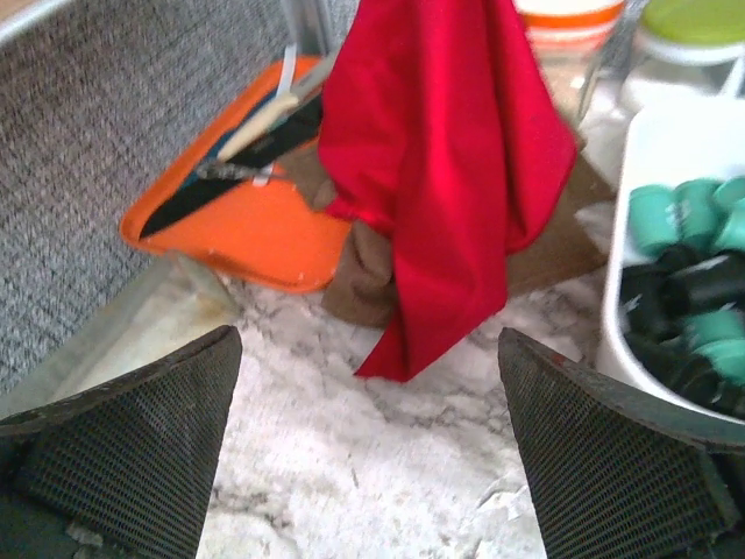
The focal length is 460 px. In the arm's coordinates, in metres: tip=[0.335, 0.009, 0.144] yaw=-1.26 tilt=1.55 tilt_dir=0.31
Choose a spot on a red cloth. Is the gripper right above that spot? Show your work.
Red cloth: at (446, 148)
Spot straight below the gripper: (391, 463)
Error right in the image ≈ 0.043 m
Error up in the image ≈ 0.128 m
Image right, in the arm's axes = (cos(yaw), sin(yaw)) = (cos(-1.26), sin(-1.26)) = (0.306, -0.952)
Image up, in the arm's axes = (-sin(yaw), cos(yaw)) = (0.952, 0.306)
Move = error right × image right + error up × image up = 0.043 × (0.306, -0.952) + 0.128 × (0.952, 0.306) = (0.135, -0.002) m
New position = tip + move = (0.335, 0.009) + (0.135, -0.002) = (0.470, 0.007) m
Distance to move = √(0.135² + (-0.002)²) = 0.135 m
Lined up (within 0.02 m)? 0.135 ≥ 0.02, so no
